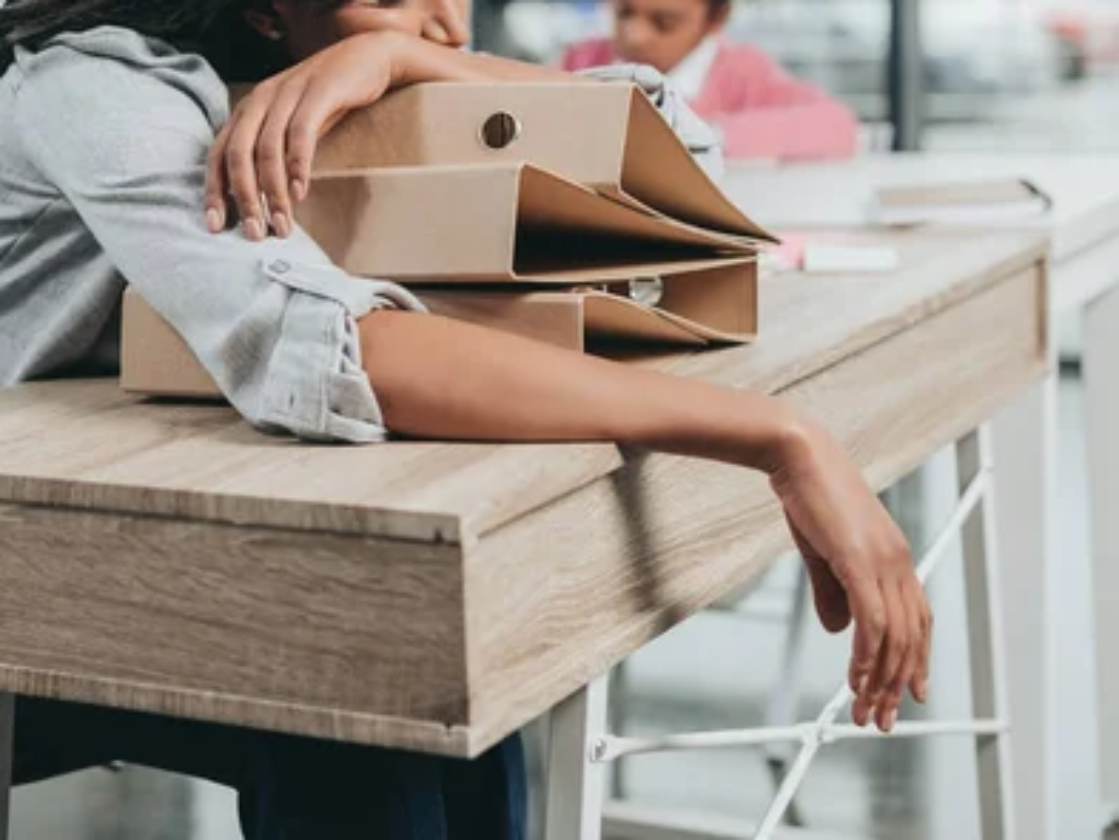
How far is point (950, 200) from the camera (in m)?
4.174
